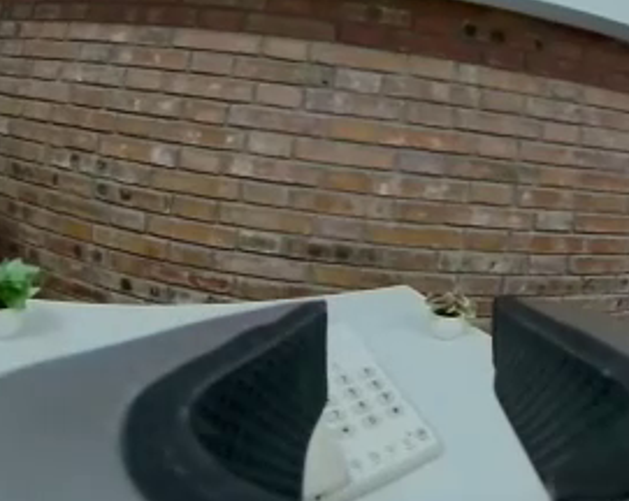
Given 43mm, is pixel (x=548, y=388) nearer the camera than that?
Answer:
no
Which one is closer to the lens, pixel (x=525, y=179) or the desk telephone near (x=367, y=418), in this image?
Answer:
the desk telephone near (x=367, y=418)
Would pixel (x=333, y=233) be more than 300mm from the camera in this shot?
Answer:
yes
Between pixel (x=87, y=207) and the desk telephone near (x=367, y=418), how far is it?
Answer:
903mm
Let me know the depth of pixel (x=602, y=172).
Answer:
710mm
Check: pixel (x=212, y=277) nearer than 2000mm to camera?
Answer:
yes
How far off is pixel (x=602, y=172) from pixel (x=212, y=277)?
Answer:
1040mm
